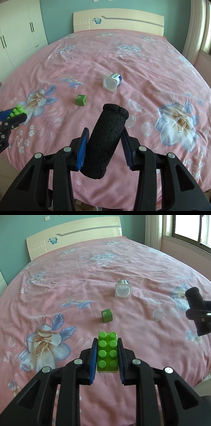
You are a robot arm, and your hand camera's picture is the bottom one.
Between the green studded brick at pixel column 107, row 353 and the bed at pixel column 136, row 327, the distance is 9 inches.
Comparing the bed at pixel column 136, row 327 and the cup at pixel column 123, row 291, the smaller distance from the camera belongs to the bed.
